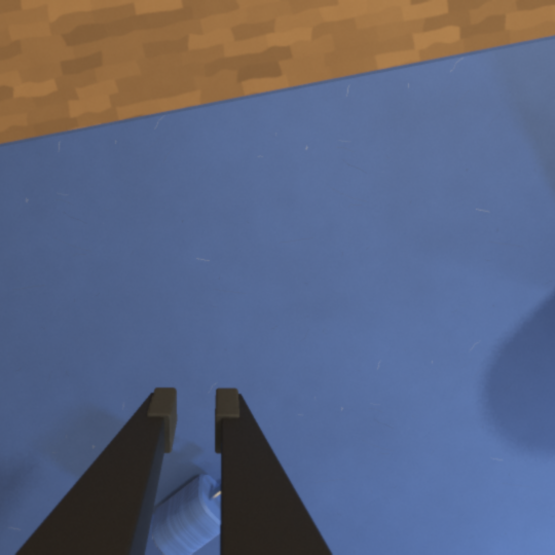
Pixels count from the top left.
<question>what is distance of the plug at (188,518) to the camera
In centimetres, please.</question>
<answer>31.0 cm.</answer>
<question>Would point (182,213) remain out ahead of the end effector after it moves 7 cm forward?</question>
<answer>Yep.</answer>
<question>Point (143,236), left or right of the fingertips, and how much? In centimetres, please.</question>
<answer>4.1 cm left.</answer>
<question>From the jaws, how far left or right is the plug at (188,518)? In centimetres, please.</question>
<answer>1.3 cm left.</answer>
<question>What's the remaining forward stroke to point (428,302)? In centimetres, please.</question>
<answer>14.9 cm.</answer>
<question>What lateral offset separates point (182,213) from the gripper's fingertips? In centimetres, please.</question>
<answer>1.6 cm left.</answer>
